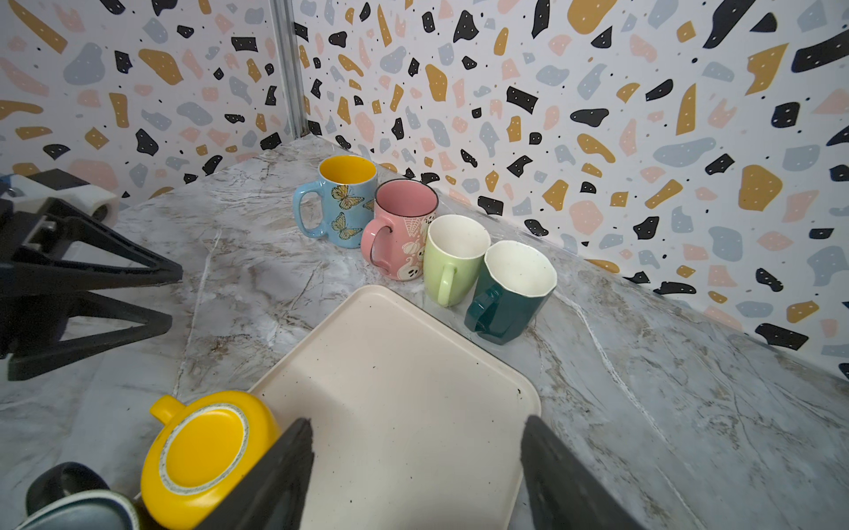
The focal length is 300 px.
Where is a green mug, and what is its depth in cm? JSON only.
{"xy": [458, 236], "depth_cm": 42.4}
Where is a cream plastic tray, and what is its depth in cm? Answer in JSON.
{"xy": [417, 407], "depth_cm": 33.1}
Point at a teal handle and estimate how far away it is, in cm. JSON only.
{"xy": [307, 188], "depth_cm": 41.6}
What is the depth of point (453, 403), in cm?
33.9
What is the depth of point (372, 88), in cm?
63.2
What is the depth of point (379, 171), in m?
0.68
